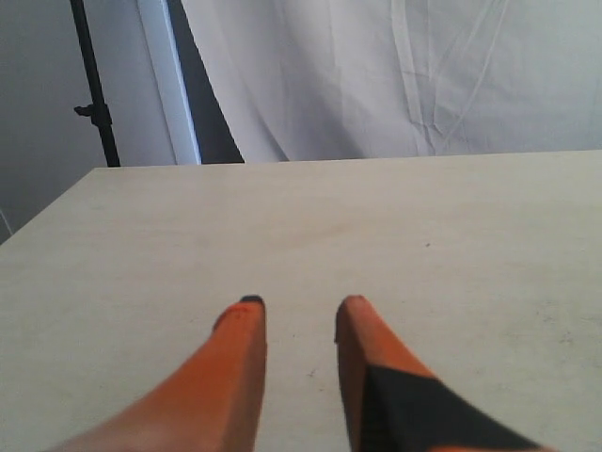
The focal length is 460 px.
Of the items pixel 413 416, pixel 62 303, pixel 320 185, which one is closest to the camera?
pixel 413 416

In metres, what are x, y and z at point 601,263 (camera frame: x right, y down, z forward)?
(0.276, 0.053, 0.429)

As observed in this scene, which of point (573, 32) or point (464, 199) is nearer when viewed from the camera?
point (464, 199)

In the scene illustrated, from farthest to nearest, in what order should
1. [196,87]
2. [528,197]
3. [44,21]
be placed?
[196,87]
[44,21]
[528,197]

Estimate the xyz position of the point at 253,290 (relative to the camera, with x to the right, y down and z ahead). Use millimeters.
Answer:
(-43, 80, 433)

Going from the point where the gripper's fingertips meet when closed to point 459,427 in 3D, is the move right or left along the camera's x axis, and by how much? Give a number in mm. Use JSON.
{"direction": "right", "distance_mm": 20}

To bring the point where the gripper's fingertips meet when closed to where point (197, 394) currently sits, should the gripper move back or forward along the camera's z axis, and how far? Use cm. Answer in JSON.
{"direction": "back", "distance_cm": 4.7}

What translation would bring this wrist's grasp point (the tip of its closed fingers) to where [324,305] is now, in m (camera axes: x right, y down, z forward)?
(0.020, 0.057, 0.288)

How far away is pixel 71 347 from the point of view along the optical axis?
386 millimetres

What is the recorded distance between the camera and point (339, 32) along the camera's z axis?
2.396ft

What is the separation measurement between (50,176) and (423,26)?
90.1 cm

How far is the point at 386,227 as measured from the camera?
20.10 inches

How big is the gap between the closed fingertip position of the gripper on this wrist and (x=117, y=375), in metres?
0.293

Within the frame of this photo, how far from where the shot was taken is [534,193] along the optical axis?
21.71 inches

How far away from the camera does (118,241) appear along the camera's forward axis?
528mm

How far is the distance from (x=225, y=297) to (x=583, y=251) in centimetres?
34.3

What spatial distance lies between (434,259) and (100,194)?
45.2 centimetres

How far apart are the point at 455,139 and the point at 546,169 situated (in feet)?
0.672

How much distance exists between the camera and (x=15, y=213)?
3.974 ft

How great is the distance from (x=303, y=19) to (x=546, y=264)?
0.505 metres

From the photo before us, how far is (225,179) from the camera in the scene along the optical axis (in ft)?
2.145

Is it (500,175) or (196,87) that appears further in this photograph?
(196,87)

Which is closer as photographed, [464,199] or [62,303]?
[62,303]

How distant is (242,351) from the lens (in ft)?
0.284

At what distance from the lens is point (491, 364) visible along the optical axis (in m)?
0.339

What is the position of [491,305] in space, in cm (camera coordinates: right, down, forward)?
(16.1, 8.5, 39.2)

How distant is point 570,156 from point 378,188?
27.1 centimetres
